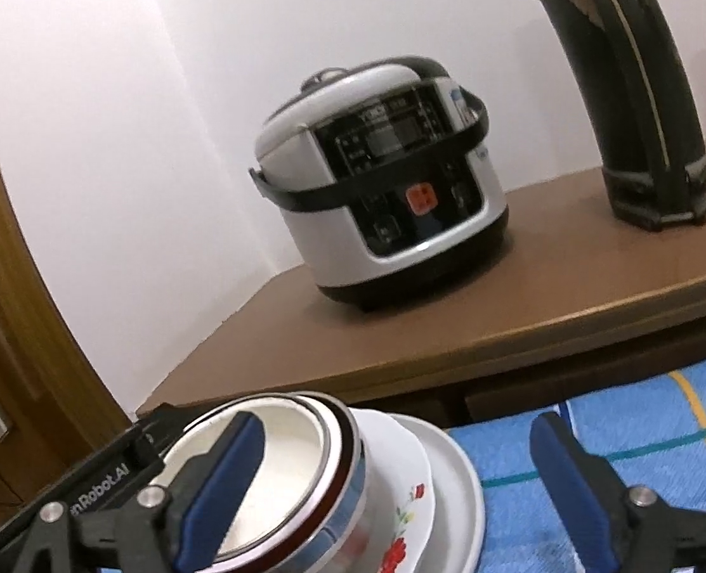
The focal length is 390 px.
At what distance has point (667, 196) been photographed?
0.734 feet

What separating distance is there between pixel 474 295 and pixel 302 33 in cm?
52.9

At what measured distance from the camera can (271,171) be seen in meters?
0.319

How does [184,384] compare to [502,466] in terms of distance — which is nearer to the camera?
[502,466]

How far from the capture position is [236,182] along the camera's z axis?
68.8cm

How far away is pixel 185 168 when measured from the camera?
59.3 centimetres

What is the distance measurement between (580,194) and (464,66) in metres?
0.262

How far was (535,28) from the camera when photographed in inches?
17.19

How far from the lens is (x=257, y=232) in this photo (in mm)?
718

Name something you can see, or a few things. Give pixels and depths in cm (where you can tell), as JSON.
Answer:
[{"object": "bowls", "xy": [285, 469]}, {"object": "flowered plate", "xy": [399, 513], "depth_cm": 16.3}]

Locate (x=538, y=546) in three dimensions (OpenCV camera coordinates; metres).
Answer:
(0.081, 0.117, 0.132)

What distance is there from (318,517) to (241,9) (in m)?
0.744

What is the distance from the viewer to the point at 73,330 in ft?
1.176

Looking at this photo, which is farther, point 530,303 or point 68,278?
point 68,278

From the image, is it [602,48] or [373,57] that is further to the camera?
[373,57]

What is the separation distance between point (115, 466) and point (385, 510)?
124 millimetres

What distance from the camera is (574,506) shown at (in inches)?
2.75

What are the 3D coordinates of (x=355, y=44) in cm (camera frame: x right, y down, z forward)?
(-0.6, -38.3, 52.9)
